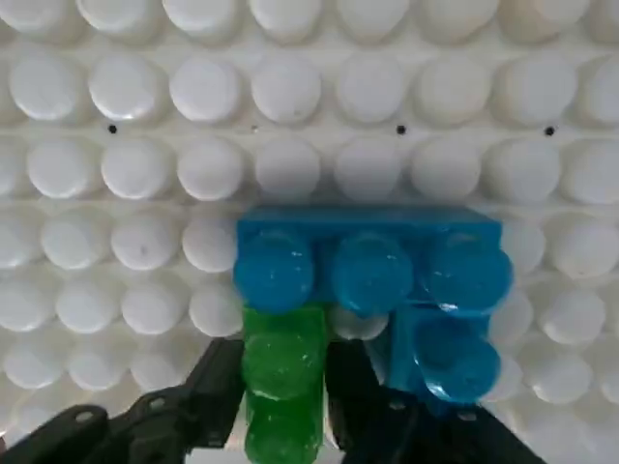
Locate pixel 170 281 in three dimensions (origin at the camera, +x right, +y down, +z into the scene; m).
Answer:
(-0.064, 0.021, 0.170)

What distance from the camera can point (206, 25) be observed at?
5.37 inches

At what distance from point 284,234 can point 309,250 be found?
0.035 ft

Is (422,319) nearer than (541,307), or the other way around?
(422,319)

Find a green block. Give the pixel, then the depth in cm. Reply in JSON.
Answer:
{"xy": [283, 371], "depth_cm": 11.5}

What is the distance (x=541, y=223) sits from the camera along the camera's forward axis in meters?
0.160

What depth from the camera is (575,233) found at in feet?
0.516

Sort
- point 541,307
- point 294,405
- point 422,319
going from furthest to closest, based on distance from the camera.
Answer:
point 541,307, point 422,319, point 294,405

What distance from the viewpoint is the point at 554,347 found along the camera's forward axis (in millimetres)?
174

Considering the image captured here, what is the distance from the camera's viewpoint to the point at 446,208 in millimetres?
154

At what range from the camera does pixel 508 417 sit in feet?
0.602

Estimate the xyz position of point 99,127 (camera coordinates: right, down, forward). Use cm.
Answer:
(-8.9, -4.6, 15.5)

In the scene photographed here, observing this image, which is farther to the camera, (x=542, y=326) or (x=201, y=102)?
(x=542, y=326)

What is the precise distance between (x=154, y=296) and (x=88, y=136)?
74 mm

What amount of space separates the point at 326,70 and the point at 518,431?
19.1 centimetres

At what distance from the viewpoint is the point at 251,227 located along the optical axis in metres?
0.136

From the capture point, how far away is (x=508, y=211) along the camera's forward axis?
0.513ft

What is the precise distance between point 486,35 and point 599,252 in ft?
0.333
